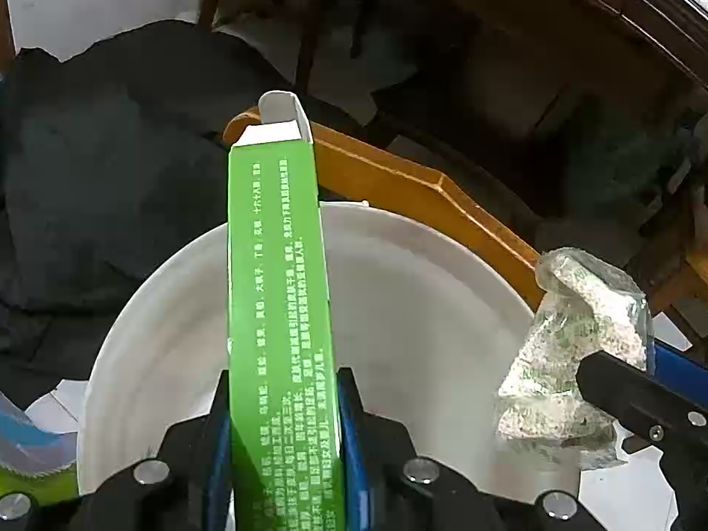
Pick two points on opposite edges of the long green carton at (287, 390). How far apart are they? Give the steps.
Real span ≈ 2.4 cm
Endpoints: (230, 394), (335, 388)
Apparent span = sqrt((335 - 230)^2 + (394 - 388)^2) = 105 px
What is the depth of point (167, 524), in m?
0.07
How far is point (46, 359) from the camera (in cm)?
67.3
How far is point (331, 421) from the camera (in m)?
0.10
